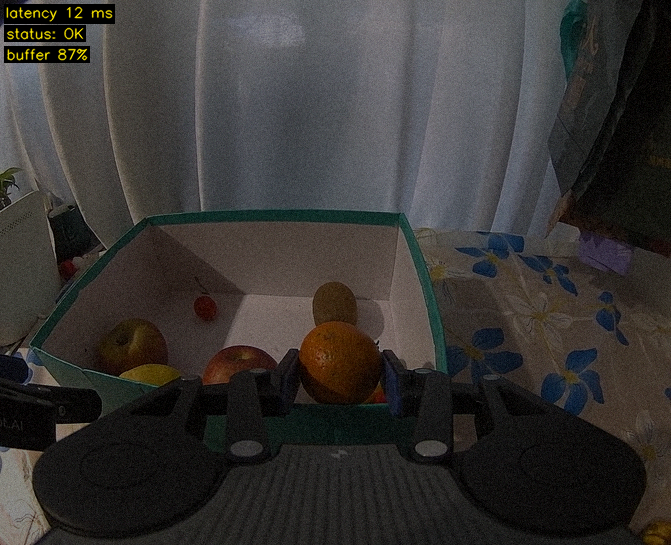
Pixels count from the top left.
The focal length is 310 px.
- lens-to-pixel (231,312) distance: 0.33 meters
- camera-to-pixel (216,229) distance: 0.31 meters
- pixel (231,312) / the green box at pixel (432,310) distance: 0.23 meters
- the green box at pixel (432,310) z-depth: 0.19 meters
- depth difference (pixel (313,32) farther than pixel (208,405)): 0.24 meters
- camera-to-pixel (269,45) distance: 0.32 meters
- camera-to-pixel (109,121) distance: 0.32 meters
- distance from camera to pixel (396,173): 0.46 meters
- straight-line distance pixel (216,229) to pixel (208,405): 0.26 meters
